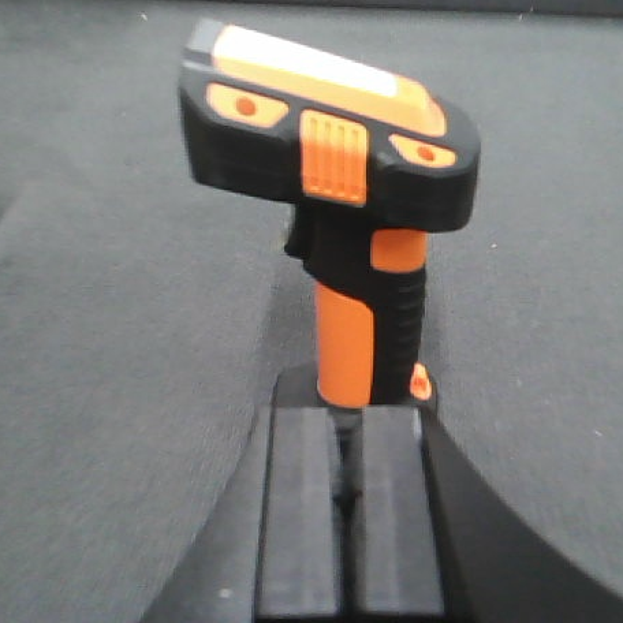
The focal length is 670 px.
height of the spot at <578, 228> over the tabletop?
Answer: 0 mm.
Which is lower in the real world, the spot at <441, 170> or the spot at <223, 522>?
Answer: The spot at <441, 170>.
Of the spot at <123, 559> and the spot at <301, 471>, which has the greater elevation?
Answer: The spot at <301, 471>.
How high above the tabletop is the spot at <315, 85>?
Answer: 177 mm.
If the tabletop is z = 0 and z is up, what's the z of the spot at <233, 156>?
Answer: 165 mm.
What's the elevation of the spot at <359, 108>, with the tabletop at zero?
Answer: 171 mm.
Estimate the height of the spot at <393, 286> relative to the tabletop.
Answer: 100 mm.
